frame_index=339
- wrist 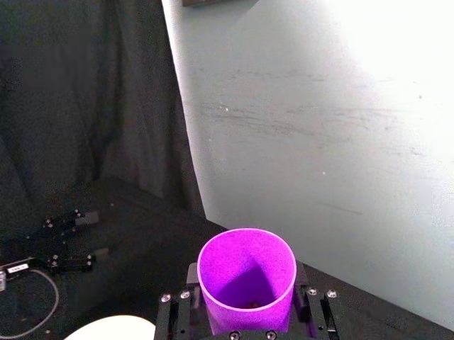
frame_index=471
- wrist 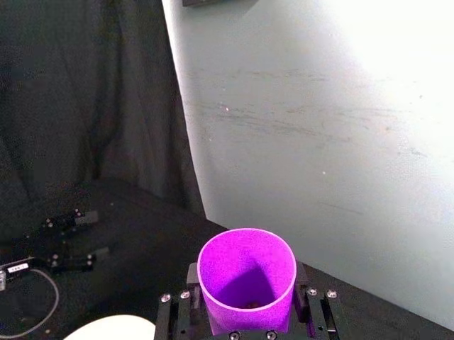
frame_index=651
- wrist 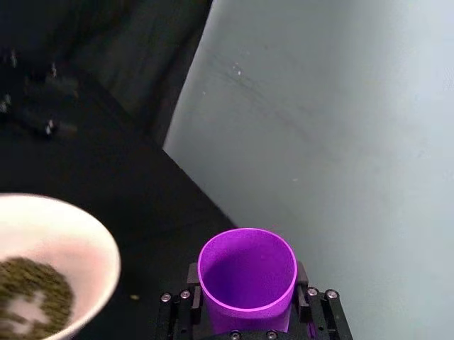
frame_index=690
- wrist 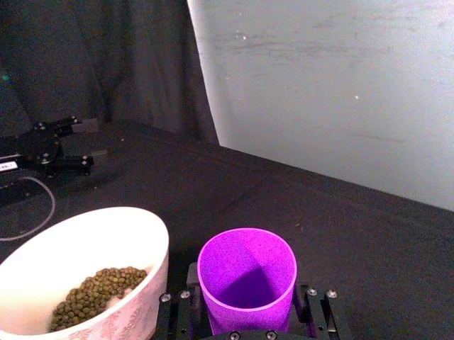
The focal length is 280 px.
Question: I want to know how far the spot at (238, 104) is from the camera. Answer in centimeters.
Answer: Approximately 90.7 cm.

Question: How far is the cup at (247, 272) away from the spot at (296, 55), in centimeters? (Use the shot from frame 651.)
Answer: Approximately 67.0 cm.

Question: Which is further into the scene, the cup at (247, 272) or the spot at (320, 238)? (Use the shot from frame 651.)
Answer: The spot at (320, 238).

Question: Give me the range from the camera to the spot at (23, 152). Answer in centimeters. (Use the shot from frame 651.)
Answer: Approximately 40.2 cm.

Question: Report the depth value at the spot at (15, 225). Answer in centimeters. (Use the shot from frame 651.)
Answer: Approximately 23.9 cm.

